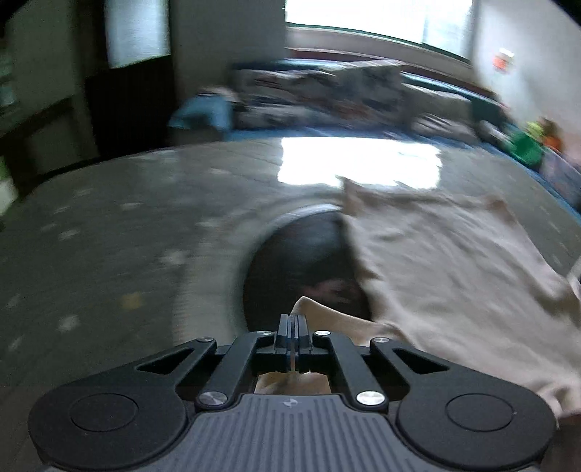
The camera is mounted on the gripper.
The estimated depth of the cream garment at (453, 272) from the camera is 243 millimeters.
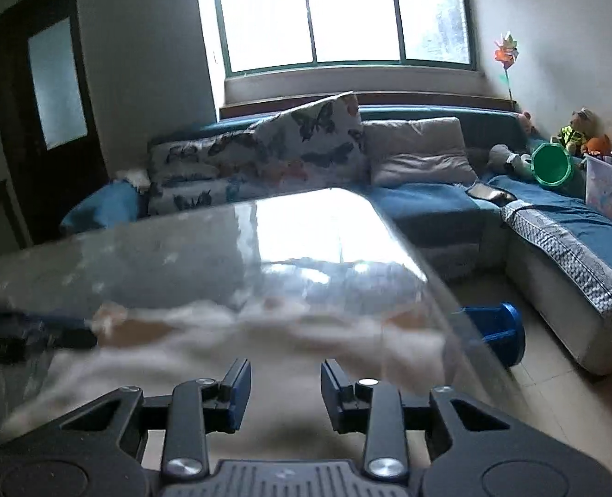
The estimated depth of the blue sofa at (423, 204) from the camera is 1363 millimeters.
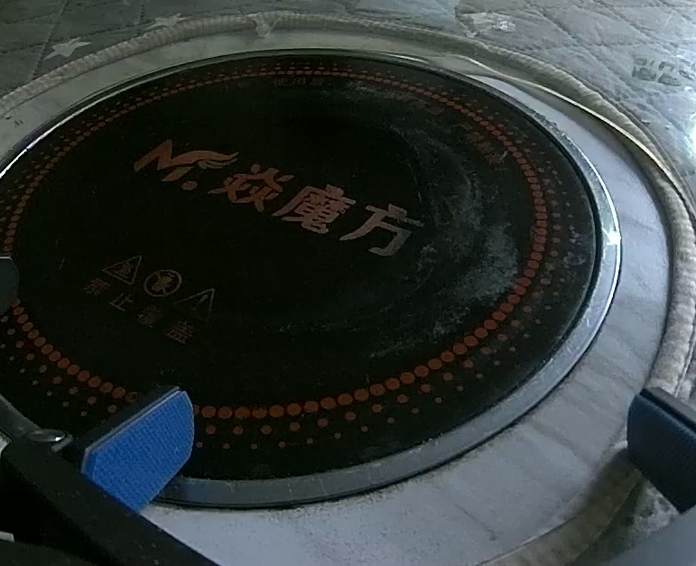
The estimated depth of the point at (270, 290) from the camera is 196 millimeters.
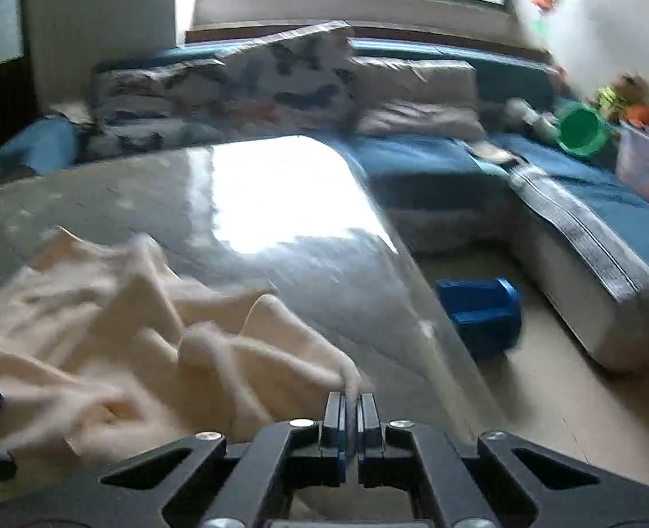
The estimated depth of the garment at (89, 338) from the camera is 265 millimeters.
